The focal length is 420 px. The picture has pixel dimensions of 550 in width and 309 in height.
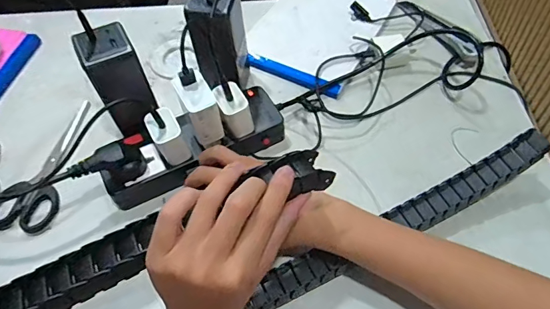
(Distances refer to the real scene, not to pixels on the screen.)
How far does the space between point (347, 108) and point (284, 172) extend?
246 mm

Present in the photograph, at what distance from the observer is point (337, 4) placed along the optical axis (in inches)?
25.17

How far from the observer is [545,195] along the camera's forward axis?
445mm

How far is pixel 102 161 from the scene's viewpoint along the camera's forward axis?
415mm

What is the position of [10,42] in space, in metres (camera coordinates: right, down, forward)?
(-0.355, -0.151, 0.615)

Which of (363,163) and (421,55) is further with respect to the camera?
(421,55)

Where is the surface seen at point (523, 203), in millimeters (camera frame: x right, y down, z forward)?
(274, 54, 443)

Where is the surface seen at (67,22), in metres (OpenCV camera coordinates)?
(-0.303, -0.196, 0.665)

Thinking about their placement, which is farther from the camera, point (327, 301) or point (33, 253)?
point (33, 253)

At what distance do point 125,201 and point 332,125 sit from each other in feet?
0.81

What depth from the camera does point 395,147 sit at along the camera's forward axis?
0.50m

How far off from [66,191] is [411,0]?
0.55m

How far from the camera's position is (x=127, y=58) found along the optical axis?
1.415 feet

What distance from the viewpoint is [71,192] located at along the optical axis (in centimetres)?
48.6

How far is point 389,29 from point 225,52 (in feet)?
0.89

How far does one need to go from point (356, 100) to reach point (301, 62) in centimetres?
9.5

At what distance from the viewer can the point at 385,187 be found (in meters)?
0.46

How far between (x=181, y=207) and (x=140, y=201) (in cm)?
19.3

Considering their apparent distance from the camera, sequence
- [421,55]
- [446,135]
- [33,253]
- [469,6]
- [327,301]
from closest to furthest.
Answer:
[327,301] < [33,253] < [446,135] < [421,55] < [469,6]

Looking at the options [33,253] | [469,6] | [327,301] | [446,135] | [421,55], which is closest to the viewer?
[327,301]

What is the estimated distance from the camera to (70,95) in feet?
1.92

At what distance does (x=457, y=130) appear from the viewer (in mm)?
505

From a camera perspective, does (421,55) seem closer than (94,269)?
No
